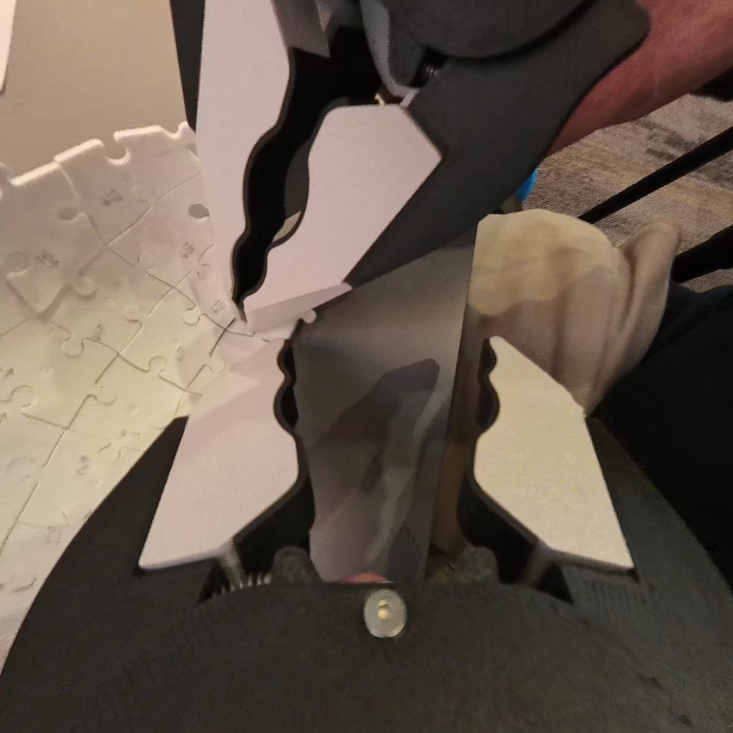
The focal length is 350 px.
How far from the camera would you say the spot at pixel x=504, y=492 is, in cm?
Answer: It's roughly 6.8 cm from the lens.
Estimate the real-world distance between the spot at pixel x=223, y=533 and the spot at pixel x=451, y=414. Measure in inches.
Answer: About 5.1 in.
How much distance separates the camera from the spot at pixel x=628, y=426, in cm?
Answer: It's about 15.7 cm away.
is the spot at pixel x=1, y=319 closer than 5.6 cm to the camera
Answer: No
